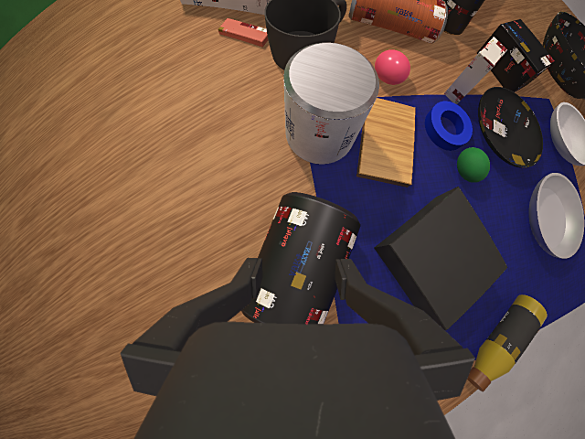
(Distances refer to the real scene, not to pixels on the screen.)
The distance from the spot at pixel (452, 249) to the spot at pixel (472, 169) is 0.10m.
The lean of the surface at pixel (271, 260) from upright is 49 degrees.
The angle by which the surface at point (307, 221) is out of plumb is 77 degrees.
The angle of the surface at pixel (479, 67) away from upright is 0 degrees.
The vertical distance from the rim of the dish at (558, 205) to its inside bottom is 0.03m.
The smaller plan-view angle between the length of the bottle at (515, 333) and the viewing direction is 44 degrees.
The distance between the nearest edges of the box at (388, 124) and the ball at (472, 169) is 0.05m.
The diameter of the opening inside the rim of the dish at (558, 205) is 0.10m.
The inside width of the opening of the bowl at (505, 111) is 0.11m.
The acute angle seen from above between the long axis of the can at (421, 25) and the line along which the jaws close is 12 degrees.
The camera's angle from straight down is 8 degrees.
